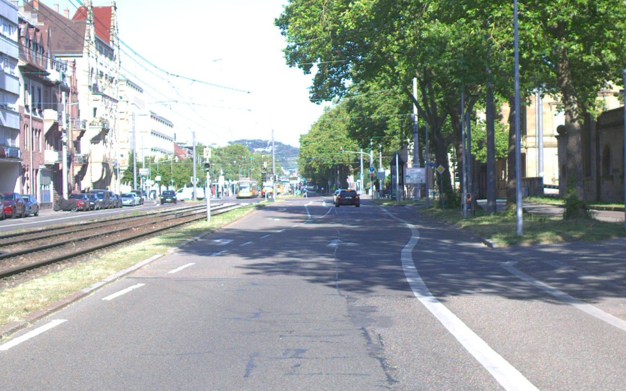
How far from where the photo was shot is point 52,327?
15.2 meters

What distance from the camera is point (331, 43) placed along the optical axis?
77.2 meters

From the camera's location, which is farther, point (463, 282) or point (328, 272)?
point (328, 272)

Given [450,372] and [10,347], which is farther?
[10,347]

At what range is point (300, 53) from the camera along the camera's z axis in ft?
254

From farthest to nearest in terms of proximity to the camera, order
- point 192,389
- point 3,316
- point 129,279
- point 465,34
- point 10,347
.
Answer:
point 465,34 → point 129,279 → point 3,316 → point 10,347 → point 192,389

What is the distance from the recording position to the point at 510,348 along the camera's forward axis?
13564 millimetres

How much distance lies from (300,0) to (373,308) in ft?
185

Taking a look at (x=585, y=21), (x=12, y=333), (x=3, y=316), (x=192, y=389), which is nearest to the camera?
(x=192, y=389)

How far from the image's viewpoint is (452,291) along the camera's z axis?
2092 centimetres

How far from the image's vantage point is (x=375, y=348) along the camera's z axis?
1340cm

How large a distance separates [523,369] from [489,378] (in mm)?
766

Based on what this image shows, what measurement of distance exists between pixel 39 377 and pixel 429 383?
310cm

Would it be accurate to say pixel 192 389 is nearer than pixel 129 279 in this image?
Yes

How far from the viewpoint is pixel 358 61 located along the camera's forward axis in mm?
77297

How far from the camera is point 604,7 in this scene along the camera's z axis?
47.0m

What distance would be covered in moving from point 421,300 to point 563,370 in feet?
24.4

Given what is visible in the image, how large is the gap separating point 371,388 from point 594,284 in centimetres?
1214

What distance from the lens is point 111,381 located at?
11.1m

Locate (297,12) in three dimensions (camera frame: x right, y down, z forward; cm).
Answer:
(-82, -955, 7323)

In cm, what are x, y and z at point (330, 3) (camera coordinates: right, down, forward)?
(92, -976, 7137)

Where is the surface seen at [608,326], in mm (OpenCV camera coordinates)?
(3446, 1519, 16187)

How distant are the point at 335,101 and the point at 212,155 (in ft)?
48.5
